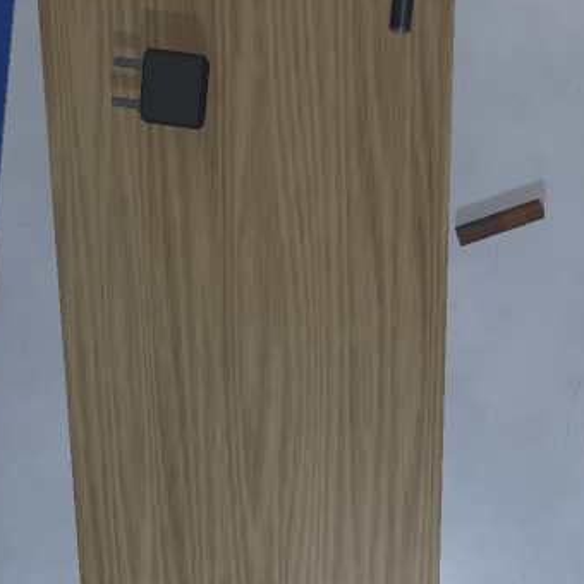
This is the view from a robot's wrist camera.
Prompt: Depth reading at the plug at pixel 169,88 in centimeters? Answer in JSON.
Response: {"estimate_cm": 38.2}

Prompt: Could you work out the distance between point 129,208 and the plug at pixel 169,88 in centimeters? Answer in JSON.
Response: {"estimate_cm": 6.7}

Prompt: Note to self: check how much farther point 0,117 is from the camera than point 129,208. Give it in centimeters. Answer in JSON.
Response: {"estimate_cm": 69.8}

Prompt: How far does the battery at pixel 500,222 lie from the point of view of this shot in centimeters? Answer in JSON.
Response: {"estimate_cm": 37.7}

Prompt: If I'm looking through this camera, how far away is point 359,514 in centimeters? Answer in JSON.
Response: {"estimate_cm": 41.2}

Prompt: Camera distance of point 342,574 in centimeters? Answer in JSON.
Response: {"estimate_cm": 41.7}

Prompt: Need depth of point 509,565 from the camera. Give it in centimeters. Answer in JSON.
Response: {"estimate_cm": 40.7}

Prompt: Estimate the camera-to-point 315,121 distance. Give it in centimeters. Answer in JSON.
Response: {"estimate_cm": 39.2}

